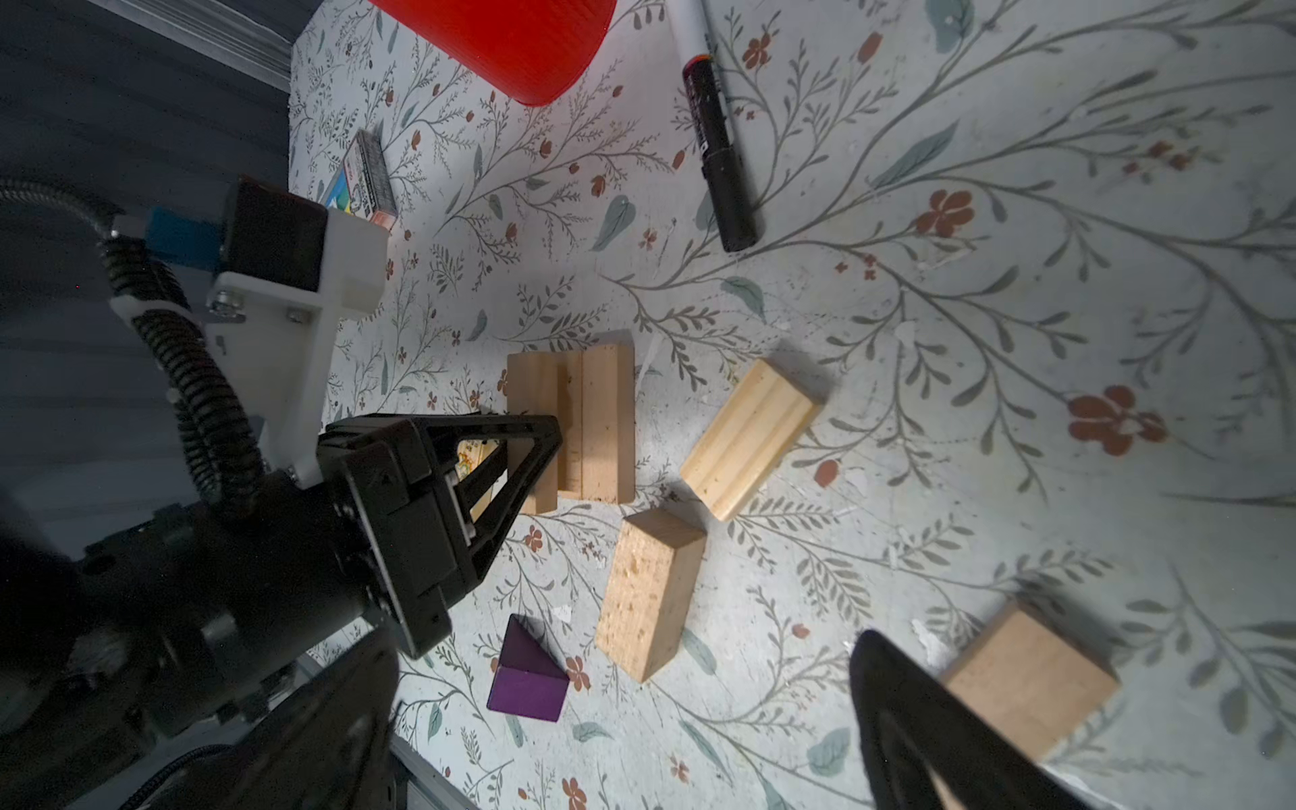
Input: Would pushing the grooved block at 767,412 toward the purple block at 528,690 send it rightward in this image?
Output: No
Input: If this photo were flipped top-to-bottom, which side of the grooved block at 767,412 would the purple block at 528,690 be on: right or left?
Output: Left
